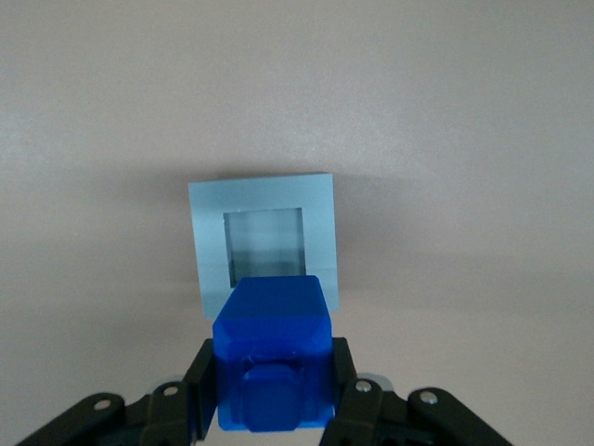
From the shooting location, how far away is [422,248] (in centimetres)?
31.2

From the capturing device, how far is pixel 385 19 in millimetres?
284

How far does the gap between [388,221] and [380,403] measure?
223 millimetres

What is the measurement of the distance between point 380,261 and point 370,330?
0.064 metres

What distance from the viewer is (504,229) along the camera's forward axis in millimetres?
311

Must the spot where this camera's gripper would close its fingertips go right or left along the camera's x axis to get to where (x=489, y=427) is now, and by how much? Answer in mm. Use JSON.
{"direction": "right", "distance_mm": 56}

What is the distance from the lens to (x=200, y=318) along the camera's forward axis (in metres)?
0.320

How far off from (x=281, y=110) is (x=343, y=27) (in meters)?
0.082

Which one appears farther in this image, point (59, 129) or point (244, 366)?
point (59, 129)

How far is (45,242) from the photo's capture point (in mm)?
307

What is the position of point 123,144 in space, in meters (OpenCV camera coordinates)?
(-0.147, -0.066, 0.296)

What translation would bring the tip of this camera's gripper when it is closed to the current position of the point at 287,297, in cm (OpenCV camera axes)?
(0.3, -1.9, 1.2)

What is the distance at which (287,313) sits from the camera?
0.147 m

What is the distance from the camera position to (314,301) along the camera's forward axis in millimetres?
161

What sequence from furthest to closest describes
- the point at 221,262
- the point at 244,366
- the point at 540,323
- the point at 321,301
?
the point at 540,323
the point at 221,262
the point at 321,301
the point at 244,366

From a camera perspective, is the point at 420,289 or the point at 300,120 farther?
the point at 420,289

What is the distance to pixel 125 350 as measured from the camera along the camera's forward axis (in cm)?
32.3

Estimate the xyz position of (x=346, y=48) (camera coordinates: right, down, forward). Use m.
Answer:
(0.037, -0.141, 0.287)

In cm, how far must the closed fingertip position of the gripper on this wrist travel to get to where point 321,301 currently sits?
2.7

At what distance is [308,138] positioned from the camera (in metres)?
0.297

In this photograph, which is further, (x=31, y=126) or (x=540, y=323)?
(x=540, y=323)

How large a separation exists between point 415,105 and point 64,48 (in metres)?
0.287

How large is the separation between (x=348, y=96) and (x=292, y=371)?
0.755ft

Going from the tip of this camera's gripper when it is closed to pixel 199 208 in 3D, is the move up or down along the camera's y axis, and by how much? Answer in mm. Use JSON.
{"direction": "up", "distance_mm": 63}

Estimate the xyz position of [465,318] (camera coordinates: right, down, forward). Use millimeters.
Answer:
(149, 86, 323)

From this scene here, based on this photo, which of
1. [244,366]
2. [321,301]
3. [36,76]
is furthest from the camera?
[36,76]

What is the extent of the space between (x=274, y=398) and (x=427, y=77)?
269mm
